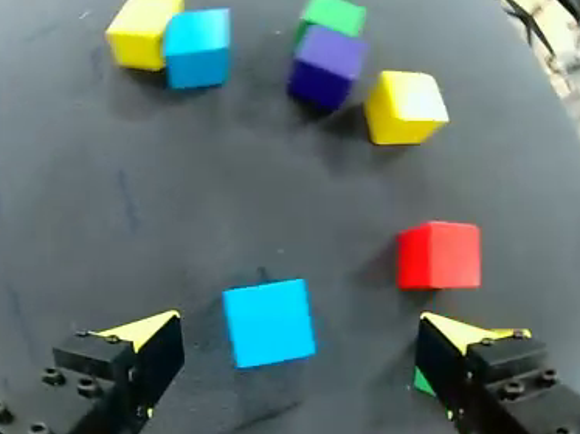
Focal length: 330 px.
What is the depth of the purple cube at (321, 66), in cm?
16.0
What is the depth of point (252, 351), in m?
0.111
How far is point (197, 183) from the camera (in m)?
0.154
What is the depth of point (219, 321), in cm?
13.9
